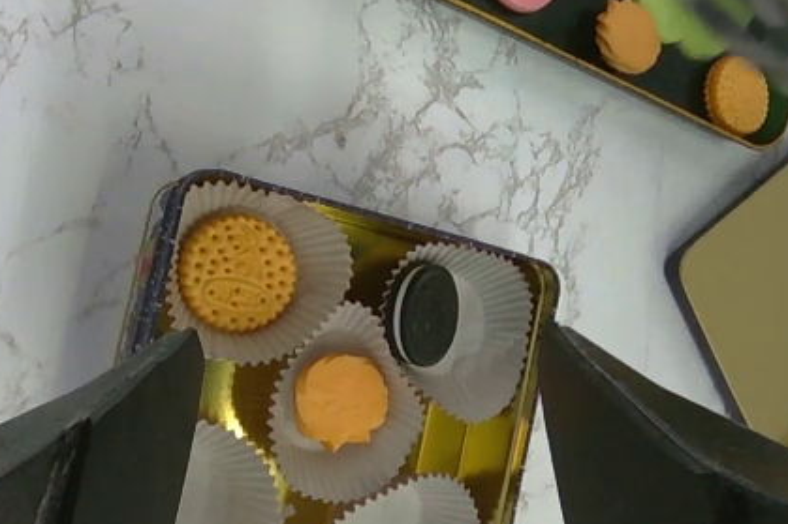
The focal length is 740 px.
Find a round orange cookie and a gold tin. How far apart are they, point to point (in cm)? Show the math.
Round orange cookie: at (236, 260), depth ≈ 29.8 cm
Gold tin: at (787, 284), depth ≈ 47.6 cm
Difference across the image ≈ 32.5 cm
Depth difference = 47.6 − 29.8 = 17.8 cm
Straight-line distance = √(difference across the image² + depth difference²) = √(32.5² + 17.8²) = 37.1 cm
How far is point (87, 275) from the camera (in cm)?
29.0
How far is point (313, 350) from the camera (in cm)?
31.0
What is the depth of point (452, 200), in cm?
36.4
